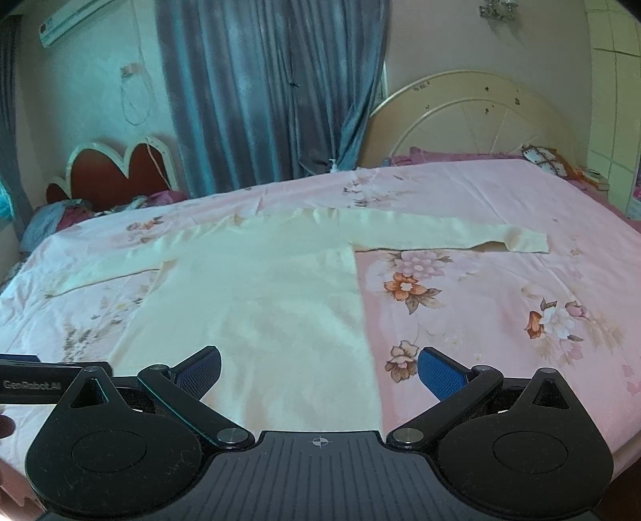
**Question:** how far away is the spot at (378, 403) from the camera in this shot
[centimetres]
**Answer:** 26.6cm

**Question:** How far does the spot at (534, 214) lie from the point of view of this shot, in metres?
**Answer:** 0.530m

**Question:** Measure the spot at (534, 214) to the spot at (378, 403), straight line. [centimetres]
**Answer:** 55.9cm

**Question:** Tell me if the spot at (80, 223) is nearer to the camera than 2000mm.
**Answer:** yep

